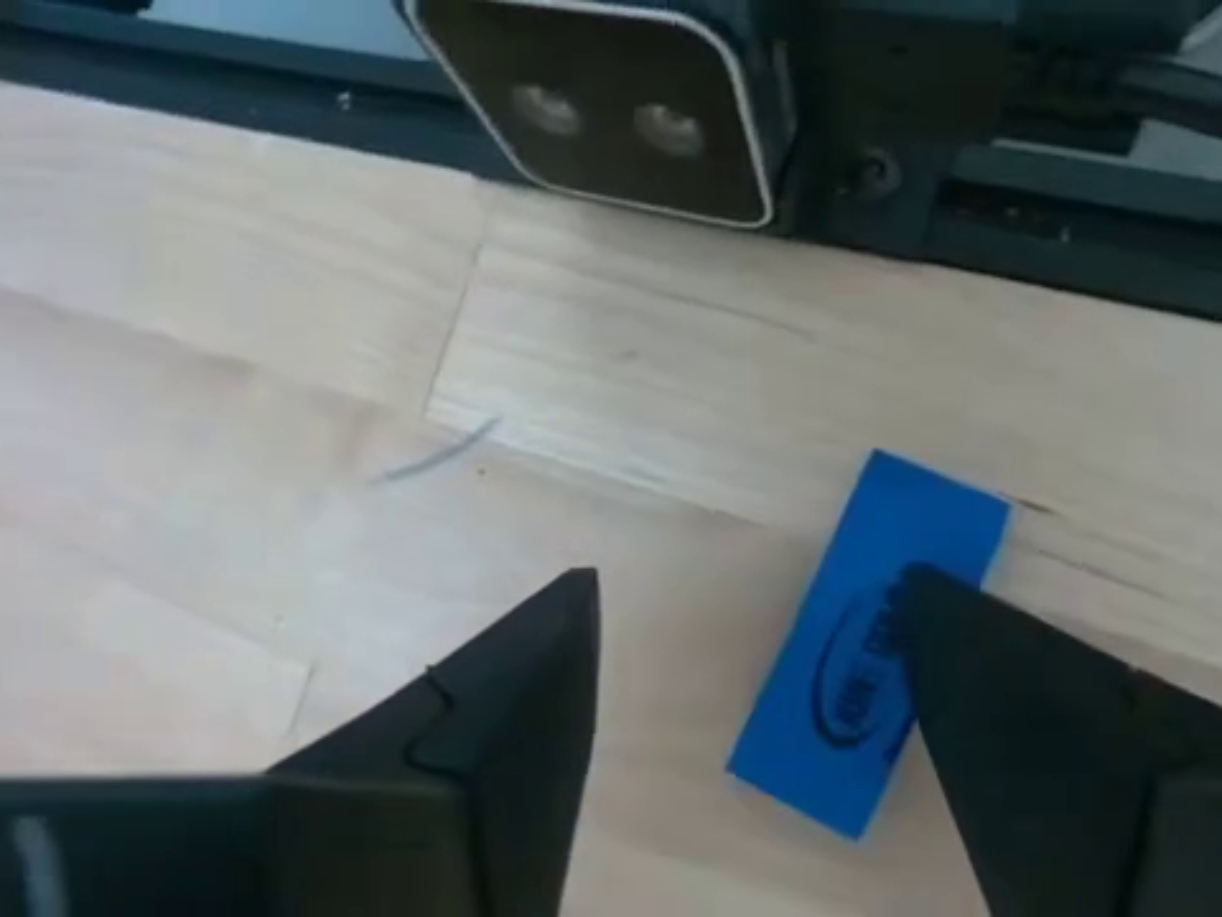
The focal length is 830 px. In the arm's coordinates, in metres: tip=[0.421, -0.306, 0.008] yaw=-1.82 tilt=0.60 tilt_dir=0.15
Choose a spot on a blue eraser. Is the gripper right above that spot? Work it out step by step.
Blue eraser: at (871, 645)
Spot straight below the gripper: (770, 612)
Gap right in the image ≈ 0.014 m
Gap up in the image ≈ -0.006 m
Image right, in the arm's axes = (cos(yaw), sin(yaw)) = (cos(-1.82), sin(-1.82)) = (-0.247, -0.969)
Image up, in the arm's axes = (-sin(yaw), cos(yaw)) = (0.969, -0.247)
Move = gap right × image right + gap up × image up = 0.014 × (-0.247, -0.969) + (-0.006) × (0.969, -0.247) = (-0.009, -0.012) m
Target = tip + move = (0.421, -0.306) + (-0.009, -0.012) = (0.412, -0.318) m
Length of the move = √((-0.009)² + (-0.012)²) = 0.015 m
Lined up (within 0.02 m)? 0.015 < 0.02, so yes
